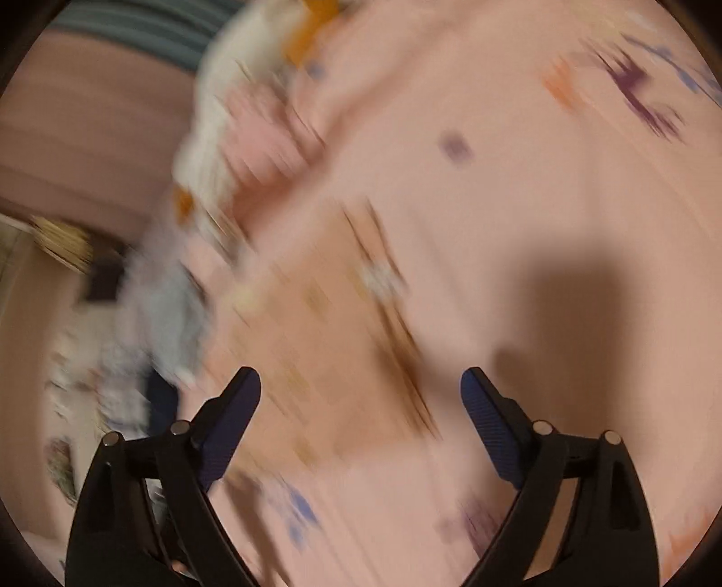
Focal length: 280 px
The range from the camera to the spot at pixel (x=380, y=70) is 0.244 m.
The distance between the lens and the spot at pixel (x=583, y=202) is 0.123 m.
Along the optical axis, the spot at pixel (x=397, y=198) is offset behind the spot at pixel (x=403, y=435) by 0.051 m.
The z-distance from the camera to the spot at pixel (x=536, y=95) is 0.147 m.
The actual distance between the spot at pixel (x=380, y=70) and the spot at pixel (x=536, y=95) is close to 0.184 m.
